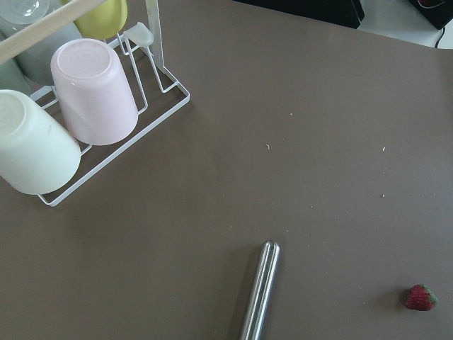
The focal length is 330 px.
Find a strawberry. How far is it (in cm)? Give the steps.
Position in the image: (422, 299)
Edge pixels: (420, 310), (424, 284)
Apparent size = √((424 - 420)² + (310 - 284)²) = 26 px
Physical size ≈ 3.3 cm
Distance = focal length × physical size / apparent size = 330 × 3.3 / 26 = 41.9 cm
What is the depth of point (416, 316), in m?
0.427
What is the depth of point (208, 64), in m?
0.485
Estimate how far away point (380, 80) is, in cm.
52.1
